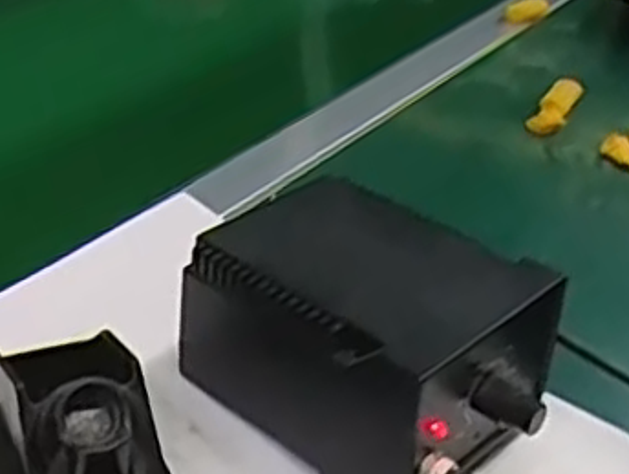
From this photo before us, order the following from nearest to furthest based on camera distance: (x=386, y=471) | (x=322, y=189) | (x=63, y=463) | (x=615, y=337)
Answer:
(x=63, y=463)
(x=386, y=471)
(x=322, y=189)
(x=615, y=337)

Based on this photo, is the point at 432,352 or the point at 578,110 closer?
the point at 432,352

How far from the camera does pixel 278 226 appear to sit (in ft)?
1.618

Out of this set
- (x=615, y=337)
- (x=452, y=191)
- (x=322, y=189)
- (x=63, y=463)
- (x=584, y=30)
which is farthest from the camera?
(x=584, y=30)

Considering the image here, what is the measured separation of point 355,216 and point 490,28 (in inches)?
17.84

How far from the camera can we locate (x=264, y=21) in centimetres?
113.9

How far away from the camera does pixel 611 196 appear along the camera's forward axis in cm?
72.3

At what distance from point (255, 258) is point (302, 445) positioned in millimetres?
88

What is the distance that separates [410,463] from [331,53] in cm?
73.7

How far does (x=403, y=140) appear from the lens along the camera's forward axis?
79.1 cm

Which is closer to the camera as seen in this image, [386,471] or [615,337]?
[386,471]

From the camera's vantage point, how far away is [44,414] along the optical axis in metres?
0.397

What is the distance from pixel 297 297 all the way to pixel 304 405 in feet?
0.174

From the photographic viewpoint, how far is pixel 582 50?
916 mm

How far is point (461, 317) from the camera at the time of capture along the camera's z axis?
17.45 inches

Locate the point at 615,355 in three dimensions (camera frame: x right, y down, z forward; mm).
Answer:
(187, 74, 671)

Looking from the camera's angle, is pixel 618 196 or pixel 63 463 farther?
pixel 618 196

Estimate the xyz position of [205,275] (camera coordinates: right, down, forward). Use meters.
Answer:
(-0.051, 0.018, 0.487)

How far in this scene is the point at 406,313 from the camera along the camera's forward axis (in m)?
0.446

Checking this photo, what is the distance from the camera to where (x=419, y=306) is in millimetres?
451

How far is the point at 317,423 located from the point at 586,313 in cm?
27.2

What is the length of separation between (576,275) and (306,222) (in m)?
0.261

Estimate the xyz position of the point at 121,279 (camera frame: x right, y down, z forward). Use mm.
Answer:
(-99, 22, 535)
